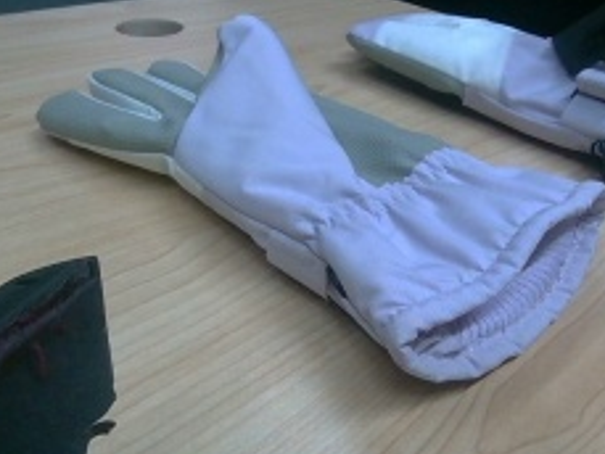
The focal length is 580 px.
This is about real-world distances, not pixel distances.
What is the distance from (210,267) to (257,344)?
0.043 meters

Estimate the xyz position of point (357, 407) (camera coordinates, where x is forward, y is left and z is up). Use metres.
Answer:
(0.157, -0.016, -0.051)

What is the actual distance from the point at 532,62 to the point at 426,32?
70mm

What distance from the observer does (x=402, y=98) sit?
1.168 feet

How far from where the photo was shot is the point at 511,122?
1.040ft

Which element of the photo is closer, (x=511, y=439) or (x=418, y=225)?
(x=511, y=439)

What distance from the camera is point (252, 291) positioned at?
0.649ft

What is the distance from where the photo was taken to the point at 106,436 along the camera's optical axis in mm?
147

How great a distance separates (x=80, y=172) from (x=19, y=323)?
0.675 ft

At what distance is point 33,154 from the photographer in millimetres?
274

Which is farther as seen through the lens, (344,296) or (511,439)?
(344,296)

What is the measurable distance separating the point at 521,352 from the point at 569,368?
0.049 feet

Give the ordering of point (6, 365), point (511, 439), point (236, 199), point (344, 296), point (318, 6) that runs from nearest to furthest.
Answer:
point (6, 365)
point (511, 439)
point (344, 296)
point (236, 199)
point (318, 6)

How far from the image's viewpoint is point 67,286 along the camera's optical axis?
78 mm

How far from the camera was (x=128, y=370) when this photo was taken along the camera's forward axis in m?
0.166

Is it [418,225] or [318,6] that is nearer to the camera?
[418,225]

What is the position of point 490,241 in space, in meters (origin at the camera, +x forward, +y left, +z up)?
(0.172, -0.057, -0.005)

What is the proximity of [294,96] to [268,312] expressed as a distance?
0.287 ft

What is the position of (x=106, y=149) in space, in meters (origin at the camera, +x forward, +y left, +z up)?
(0.256, 0.084, 0.033)

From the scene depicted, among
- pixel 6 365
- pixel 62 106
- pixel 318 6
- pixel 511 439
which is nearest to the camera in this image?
pixel 6 365

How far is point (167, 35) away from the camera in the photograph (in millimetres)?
442

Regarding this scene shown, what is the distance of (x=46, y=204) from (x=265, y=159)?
9.9 cm

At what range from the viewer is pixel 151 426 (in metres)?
0.150
